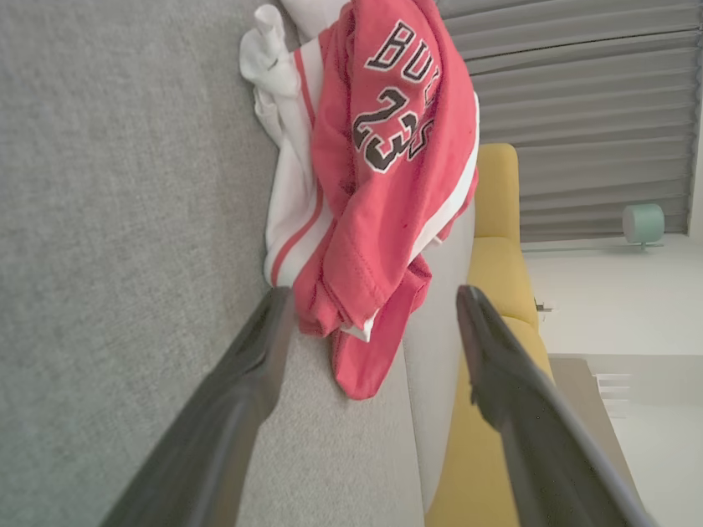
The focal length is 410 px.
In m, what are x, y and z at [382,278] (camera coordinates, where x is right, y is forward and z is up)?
(0.013, 0.163, -0.006)

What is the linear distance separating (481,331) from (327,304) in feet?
0.29

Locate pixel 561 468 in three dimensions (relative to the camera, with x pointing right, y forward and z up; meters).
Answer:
(0.031, 0.058, -0.031)

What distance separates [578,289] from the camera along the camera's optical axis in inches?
87.72

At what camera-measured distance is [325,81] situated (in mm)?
165

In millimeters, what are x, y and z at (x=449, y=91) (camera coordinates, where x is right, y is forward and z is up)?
(40, 165, 70)

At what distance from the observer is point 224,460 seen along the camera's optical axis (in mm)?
64

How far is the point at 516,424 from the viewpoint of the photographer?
0.07 m

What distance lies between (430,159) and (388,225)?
1.24 inches

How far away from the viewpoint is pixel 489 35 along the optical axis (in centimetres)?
250.4

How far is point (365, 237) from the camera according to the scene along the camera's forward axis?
6.14 inches

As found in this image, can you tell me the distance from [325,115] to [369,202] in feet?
0.14

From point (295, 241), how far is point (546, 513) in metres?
0.13

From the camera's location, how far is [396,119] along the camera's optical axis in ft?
0.51

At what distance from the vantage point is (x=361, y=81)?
155 millimetres

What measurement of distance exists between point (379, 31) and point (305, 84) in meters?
0.04

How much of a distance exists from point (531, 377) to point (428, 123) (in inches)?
4.81

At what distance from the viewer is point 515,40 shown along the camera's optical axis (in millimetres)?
2544
